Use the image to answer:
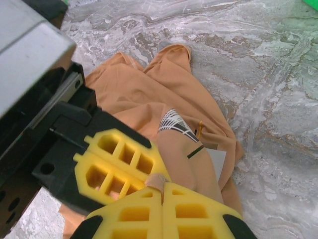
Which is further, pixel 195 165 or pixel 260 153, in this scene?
pixel 260 153

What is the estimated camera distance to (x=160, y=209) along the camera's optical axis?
0.07 m

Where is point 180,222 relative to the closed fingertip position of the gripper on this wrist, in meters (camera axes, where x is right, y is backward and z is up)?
(0.005, 0.034, 0.004)

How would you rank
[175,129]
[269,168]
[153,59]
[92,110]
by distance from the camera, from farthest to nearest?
[153,59] > [269,168] > [175,129] > [92,110]

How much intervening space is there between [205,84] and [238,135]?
0.10 metres

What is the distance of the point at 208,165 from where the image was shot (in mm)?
178

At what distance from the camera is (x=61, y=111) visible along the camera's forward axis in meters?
0.10

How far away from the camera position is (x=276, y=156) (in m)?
0.24

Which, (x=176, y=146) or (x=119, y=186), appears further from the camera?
(x=176, y=146)

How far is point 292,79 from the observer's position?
269 mm

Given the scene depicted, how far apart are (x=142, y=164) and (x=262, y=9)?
0.37 meters

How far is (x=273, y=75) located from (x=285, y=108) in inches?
2.23

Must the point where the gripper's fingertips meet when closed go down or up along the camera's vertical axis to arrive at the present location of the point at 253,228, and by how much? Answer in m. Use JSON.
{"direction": "down", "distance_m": 0.087}

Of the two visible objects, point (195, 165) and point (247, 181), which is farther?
point (247, 181)

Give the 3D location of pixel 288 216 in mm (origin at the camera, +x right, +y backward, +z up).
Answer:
(139, -208, -105)

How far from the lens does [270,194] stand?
0.733 feet

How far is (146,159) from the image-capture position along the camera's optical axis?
0.390 ft

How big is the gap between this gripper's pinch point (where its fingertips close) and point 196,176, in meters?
0.08

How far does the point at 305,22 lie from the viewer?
0.30 metres

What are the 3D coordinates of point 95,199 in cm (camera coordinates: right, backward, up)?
(-3.1, -9.3, -3.8)

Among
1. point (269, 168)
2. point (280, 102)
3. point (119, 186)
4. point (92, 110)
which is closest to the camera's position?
point (119, 186)

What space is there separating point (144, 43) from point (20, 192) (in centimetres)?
40.0

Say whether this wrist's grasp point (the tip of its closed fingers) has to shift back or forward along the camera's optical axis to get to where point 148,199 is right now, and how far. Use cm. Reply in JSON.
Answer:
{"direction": "back", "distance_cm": 1.9}

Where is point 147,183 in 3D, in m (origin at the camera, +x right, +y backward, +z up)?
(-0.006, -0.091, -0.030)

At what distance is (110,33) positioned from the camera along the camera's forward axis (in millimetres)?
514

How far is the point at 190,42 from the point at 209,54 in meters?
0.06
